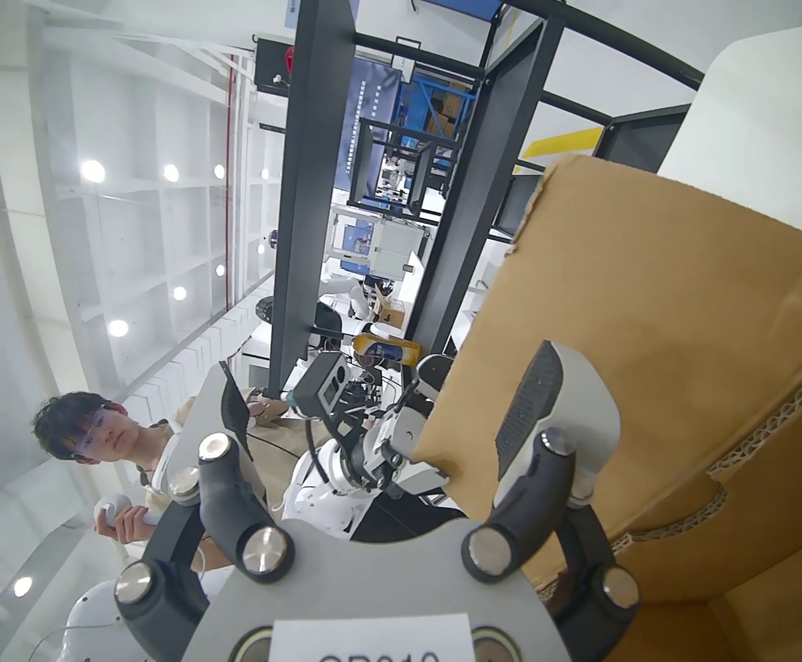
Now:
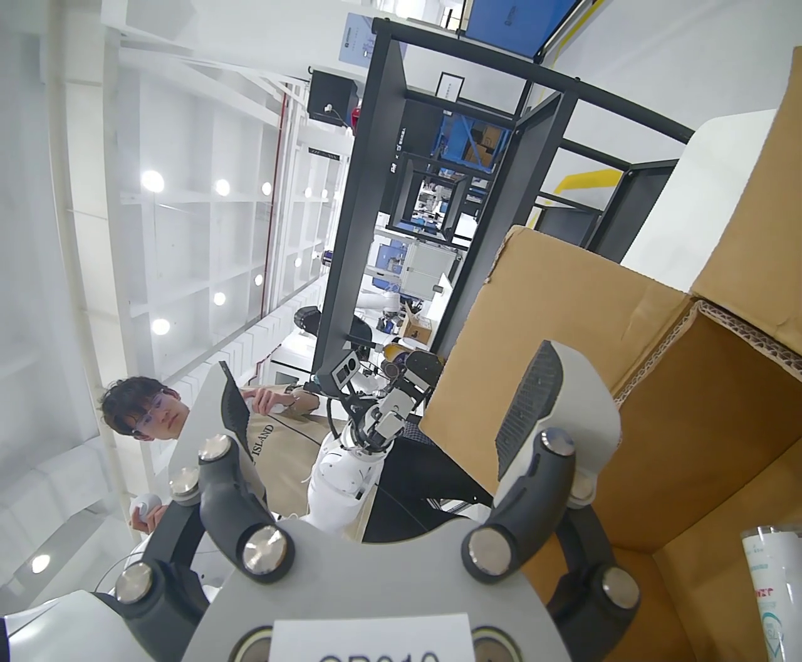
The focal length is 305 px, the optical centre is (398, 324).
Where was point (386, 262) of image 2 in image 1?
[353, 243]
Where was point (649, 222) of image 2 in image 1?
[658, 174]
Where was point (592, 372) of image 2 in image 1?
on the gripper
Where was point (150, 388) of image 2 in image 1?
[89, 405]
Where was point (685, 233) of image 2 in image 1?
[709, 184]
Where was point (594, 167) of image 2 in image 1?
[564, 129]
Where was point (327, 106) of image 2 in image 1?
[276, 77]
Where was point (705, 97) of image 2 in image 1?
[680, 49]
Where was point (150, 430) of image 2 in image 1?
[93, 453]
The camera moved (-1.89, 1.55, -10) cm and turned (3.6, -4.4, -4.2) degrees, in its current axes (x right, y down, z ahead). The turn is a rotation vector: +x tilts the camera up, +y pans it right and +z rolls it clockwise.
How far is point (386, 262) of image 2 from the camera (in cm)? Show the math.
Same point in image 1: (353, 243)
Lens distortion: small
Corrected for the turn = (353, 243) rotated by (-3.6, 4.4, 4.2) degrees = (382, 262)
Shift in x = 382 - 386 = -4 px, too small to triangulate
Depth by eye ~ 367.2 cm
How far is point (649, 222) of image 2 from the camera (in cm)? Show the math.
Same point in image 1: (658, 174)
Lens distortion: too large to triangulate
Depth by eye ~ 43.3 cm
